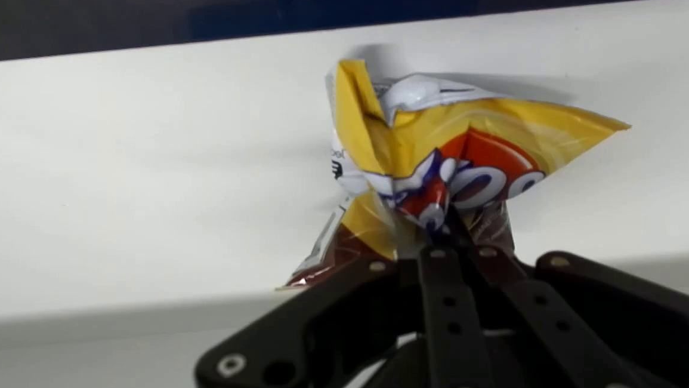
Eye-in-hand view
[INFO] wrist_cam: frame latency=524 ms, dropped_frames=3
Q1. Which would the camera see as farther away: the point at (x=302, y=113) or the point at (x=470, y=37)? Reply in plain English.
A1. Probably the point at (x=302, y=113).

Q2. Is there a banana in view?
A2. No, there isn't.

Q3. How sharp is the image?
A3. Slightly soft and blurry.

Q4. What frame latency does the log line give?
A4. 524 ms

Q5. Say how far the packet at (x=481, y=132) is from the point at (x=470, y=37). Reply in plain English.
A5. It's about 3.6 cm.

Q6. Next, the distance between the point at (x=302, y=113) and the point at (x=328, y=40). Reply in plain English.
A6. I get 3.7 cm.

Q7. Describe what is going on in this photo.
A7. A black gripper reaches in from the bottom of the view and is pinching a crumpled yellow packet with red, white and brown parts. The packet is in front of a plain white surface, with a dark blue strip along the top edge.

